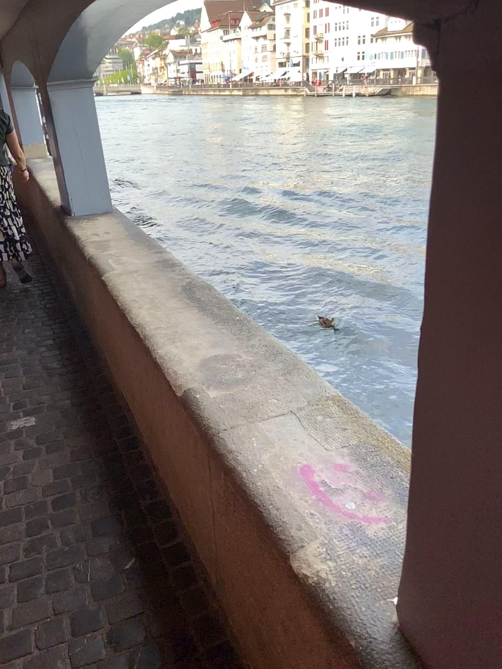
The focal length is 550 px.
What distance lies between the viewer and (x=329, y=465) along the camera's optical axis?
1289mm

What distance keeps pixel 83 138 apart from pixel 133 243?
3.66 feet

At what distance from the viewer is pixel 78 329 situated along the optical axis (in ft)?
11.9

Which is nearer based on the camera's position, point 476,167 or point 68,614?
point 476,167

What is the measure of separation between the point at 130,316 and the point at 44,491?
29.7 inches

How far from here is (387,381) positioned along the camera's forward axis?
5.29 feet

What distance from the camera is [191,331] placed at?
6.54 ft

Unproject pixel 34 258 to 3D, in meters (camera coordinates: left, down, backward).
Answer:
(1.77, -0.56, -4.54)

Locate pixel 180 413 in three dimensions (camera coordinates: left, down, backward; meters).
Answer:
(0.22, 0.27, -1.72)

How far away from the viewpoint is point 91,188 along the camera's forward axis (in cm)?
386

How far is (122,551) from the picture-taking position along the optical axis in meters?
1.85

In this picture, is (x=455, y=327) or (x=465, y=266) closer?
(x=465, y=266)

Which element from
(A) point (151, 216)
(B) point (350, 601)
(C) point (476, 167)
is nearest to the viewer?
(C) point (476, 167)

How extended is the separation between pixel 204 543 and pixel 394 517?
77 cm

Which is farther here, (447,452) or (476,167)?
(447,452)

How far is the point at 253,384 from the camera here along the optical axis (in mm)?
1631

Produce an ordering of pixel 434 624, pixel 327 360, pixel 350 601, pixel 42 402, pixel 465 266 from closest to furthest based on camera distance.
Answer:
pixel 465 266
pixel 434 624
pixel 350 601
pixel 327 360
pixel 42 402

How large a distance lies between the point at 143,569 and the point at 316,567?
95cm

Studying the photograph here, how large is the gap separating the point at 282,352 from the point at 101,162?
2707mm

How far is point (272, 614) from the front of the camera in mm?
1203

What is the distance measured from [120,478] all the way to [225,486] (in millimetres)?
975

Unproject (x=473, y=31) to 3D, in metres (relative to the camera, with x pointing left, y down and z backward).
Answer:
(-0.21, -0.28, -0.53)

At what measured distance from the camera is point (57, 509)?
80.5 inches
